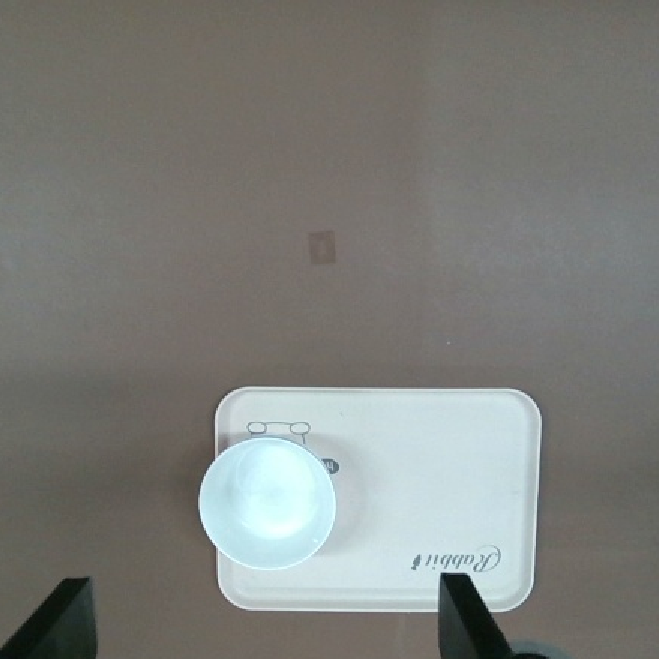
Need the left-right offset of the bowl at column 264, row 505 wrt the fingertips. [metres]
Roughly 0.029 metres left for the bowl at column 264, row 505.
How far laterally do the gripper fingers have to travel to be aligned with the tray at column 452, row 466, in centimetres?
For the tray at column 452, row 466: 14.9 centimetres right.
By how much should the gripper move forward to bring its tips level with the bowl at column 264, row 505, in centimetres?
37.4 centimetres more.
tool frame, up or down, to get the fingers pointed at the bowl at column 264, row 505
Move down.
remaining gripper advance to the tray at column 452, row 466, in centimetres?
38.7 centimetres from the fingertips.
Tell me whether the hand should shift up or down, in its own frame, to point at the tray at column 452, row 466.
It's down in the gripper's frame.
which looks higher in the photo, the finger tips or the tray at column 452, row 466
The tray at column 452, row 466 is higher in the photo.
